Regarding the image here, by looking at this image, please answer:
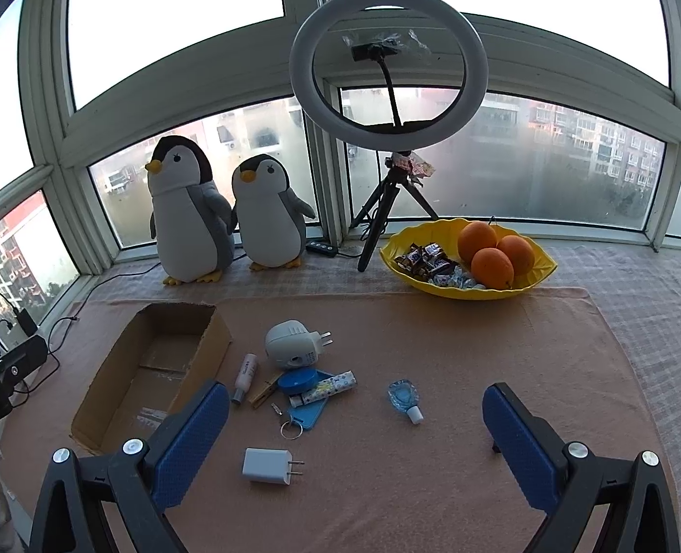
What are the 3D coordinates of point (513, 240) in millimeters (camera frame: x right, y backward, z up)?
(293, -453, 66)

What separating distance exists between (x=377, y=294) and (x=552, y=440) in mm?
426

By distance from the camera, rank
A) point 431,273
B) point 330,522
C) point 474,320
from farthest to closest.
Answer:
point 431,273 → point 474,320 → point 330,522

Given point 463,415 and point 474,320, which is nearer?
point 463,415

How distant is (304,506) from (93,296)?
2.460 ft

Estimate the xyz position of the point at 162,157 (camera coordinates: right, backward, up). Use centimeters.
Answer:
(-33.6, -46.7, 22.8)

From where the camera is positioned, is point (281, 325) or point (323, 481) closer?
point (323, 481)

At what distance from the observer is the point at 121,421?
0.316 m

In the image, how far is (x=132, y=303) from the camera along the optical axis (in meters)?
0.554

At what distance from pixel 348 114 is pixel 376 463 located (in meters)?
0.554

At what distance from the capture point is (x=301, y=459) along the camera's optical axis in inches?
11.07

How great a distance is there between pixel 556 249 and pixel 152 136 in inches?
36.92

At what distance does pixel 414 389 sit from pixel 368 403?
0.057 m

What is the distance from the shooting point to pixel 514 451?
73 millimetres

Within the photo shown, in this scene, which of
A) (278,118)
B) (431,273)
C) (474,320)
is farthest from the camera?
(278,118)

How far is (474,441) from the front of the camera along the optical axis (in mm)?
268

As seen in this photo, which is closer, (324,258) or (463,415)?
(463,415)

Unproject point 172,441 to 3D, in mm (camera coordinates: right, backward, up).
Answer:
(-49, -68, -46)

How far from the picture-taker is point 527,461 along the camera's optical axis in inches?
2.52

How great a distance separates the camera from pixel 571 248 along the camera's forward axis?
1.773 feet

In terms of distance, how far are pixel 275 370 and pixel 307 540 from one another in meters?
0.225

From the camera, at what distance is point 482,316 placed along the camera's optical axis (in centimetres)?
41.8

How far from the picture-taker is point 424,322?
423mm
